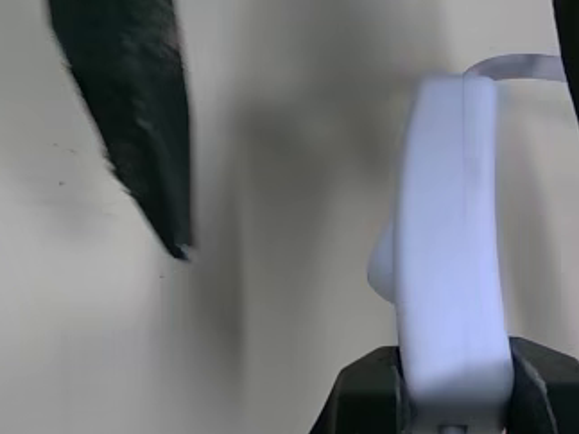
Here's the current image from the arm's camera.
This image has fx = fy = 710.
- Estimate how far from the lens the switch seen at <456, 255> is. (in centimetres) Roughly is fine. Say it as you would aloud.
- Nine centimetres
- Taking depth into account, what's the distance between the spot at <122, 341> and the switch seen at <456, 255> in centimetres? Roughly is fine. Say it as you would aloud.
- Ten centimetres
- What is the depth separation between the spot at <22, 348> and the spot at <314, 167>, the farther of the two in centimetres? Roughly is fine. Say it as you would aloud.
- Four centimetres
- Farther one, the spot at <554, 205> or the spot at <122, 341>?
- The spot at <554, 205>
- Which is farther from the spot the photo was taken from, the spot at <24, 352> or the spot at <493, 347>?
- The spot at <24, 352>
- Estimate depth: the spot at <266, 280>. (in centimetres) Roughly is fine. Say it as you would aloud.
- Eighteen centimetres
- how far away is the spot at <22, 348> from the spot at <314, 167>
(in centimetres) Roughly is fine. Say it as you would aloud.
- Nine centimetres
